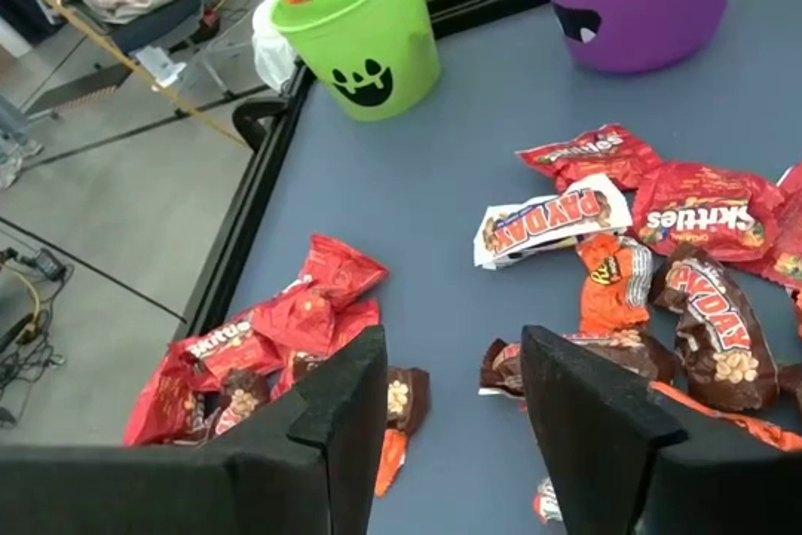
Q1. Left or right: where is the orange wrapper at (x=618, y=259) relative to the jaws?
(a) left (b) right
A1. b

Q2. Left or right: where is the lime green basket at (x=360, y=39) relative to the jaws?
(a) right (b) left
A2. b

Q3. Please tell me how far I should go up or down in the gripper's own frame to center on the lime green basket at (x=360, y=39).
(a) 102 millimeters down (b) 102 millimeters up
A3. b

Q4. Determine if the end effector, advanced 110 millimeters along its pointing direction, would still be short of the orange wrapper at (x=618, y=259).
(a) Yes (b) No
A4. a

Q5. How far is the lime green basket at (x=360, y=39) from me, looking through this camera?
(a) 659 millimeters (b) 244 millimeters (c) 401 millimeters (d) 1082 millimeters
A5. c

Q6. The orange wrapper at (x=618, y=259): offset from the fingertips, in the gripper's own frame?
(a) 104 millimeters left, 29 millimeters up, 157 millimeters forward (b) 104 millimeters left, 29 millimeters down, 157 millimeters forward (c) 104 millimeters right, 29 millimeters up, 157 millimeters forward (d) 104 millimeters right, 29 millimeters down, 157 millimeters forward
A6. d

